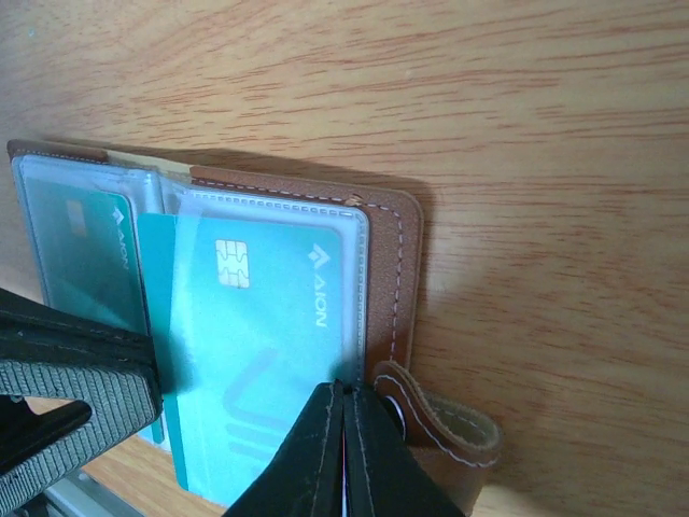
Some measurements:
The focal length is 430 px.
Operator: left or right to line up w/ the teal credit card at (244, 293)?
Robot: Left.
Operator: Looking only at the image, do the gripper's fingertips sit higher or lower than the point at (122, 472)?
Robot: Higher.
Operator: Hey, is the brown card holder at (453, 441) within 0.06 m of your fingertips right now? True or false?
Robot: True.
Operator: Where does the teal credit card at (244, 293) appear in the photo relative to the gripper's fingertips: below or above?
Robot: Above.
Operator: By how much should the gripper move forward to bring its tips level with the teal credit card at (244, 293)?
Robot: ~0.012 m.
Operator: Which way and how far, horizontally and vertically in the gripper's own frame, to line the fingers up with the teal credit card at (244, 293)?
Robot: Left: 0.023 m and up: 0.022 m.
